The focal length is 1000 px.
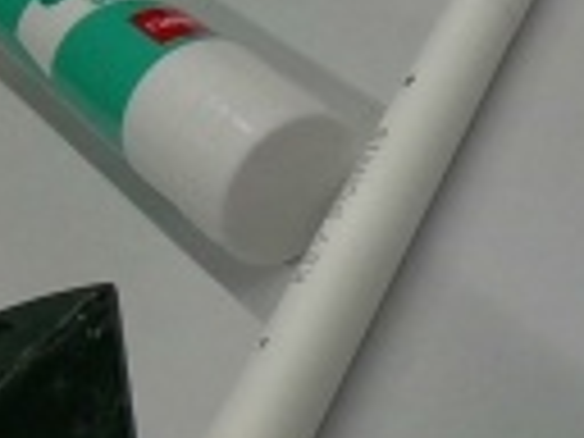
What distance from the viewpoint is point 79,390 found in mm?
86

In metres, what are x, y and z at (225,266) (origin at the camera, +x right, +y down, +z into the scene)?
(-0.010, 0.008, 0.164)

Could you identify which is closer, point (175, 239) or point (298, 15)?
point (175, 239)

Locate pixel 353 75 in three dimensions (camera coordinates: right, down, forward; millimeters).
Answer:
(11, -25, 177)

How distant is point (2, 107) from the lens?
205 millimetres

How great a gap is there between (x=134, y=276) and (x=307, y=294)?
0.037 metres

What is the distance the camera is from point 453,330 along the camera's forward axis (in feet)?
0.466

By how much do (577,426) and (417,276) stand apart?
35 millimetres

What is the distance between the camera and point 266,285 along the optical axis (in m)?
0.159

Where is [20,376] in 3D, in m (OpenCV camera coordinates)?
(-0.019, 0.012, 0.079)

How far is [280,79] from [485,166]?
35 millimetres

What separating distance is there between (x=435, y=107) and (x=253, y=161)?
0.033 metres

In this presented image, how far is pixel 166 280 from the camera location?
16.6 centimetres

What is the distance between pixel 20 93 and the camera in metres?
0.205

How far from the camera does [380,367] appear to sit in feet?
0.469

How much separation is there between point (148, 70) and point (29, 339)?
0.080 metres

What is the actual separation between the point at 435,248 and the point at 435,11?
5.1 centimetres

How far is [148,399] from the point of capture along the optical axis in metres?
0.155

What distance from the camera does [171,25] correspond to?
16.2cm
